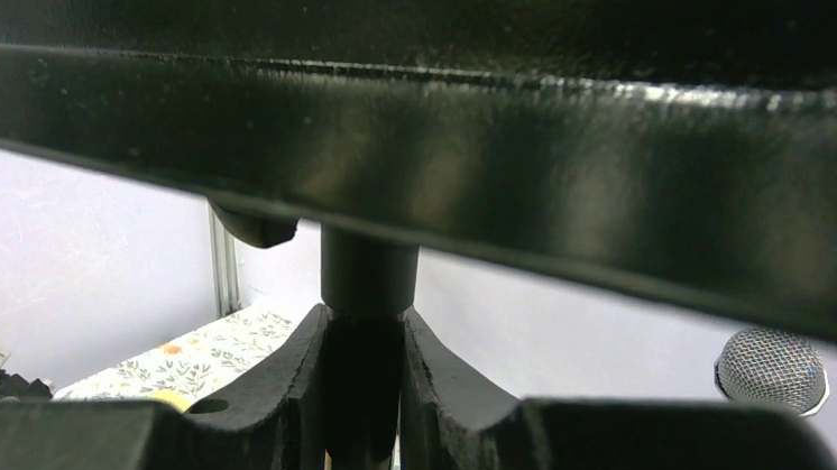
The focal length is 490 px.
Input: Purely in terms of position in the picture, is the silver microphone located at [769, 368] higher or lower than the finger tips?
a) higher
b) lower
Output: b) lower
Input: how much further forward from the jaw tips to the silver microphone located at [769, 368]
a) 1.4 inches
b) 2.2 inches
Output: a) 1.4 inches
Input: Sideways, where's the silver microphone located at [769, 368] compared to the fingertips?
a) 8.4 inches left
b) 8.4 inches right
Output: b) 8.4 inches right
